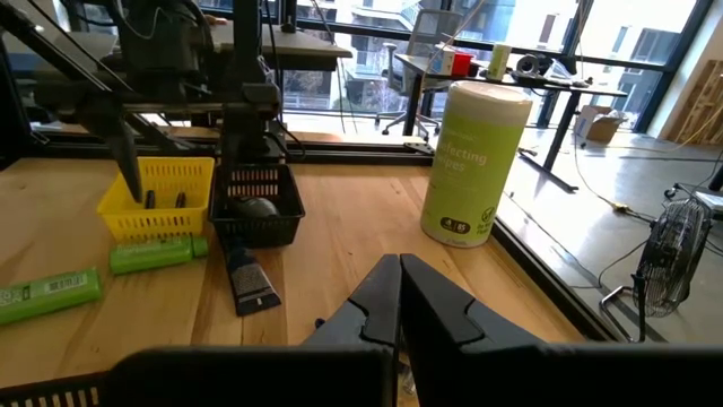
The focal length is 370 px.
> What's the depth to the point at (655,193)? (Unit: m)
3.053 m
> What's the depth of the point at (261,221) in this frame? (Unit: m)
0.433 m
> Who is nearer to the camera, the point at (552,240) or the point at (550,330)?
The point at (550,330)
> What is the distance between the point at (550,330) and the point at (261,221), measured point to point? (Unit: m)
0.352 m
> Tell me how far into the scene the point at (84,303) sits, measured from the camera. (Unit: m)
0.352 m
> Identify the one closer to the camera: the point at (168,199) or the point at (526,156).
The point at (168,199)
